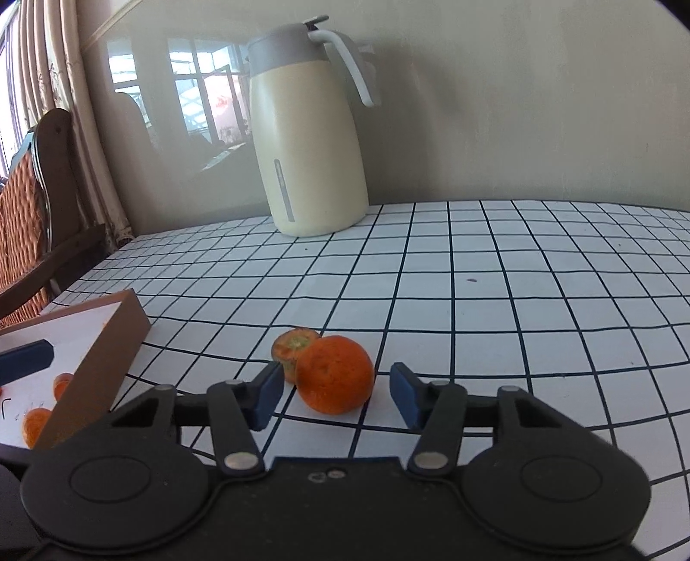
Give me the range from the camera to the spot at (289, 275). (Unit: millimetres)
325

Tell me how far it is between the spot at (481, 468) and the cream thermos jug near (308, 133). (Unit: millimetres)
360

depth of the cream thermos jug near (308, 133)
(Unit: millimetres)
333

Which has more distance from the camera: the spot at (462, 206) or the table near (495, 268)?
spot at (462, 206)

Could you estimate how far the spot at (314, 131) is from the camera in millimetres?
332

What's the camera's distance to the spot at (470, 204) in millimetres?
403

How much farther from the camera is the spot at (340, 320) than the spot at (481, 468) in millimetres?
194

Could you estimate how far the spot at (399, 392) is from the camera in millimetres?
111

